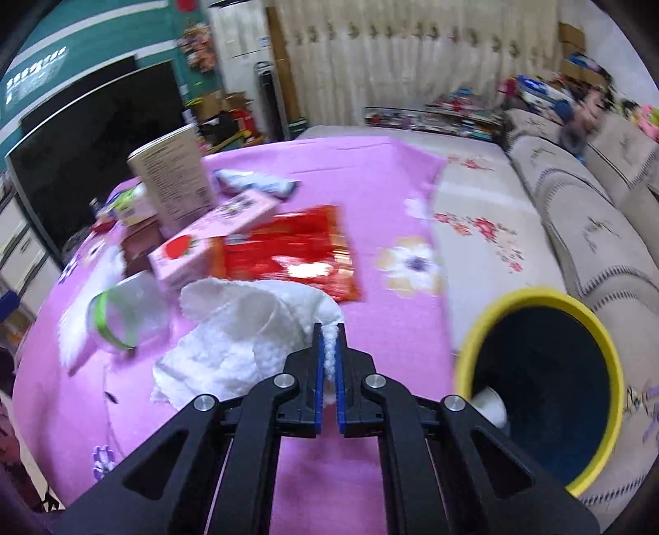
The photo places the red wrapper at (288, 251) at a depth of 20 centimeters.
The point at (160, 378) appears at a camera distance of 10 centimeters.
Of the point at (158, 150) and the point at (283, 321), the camera is farther from the point at (158, 150).
The distance of the red wrapper at (288, 251) from the point at (129, 143) is about 187 centimeters.
The range from the camera to the point at (129, 143) is 119 centimeters.
Taking depth into account, the point at (158, 150) and the point at (291, 87) are 269 centimeters apart.
The point at (242, 301) sits 11 centimeters from the camera.
Seen from the camera, the point at (353, 289) lies at a depth of 18 centimeters.
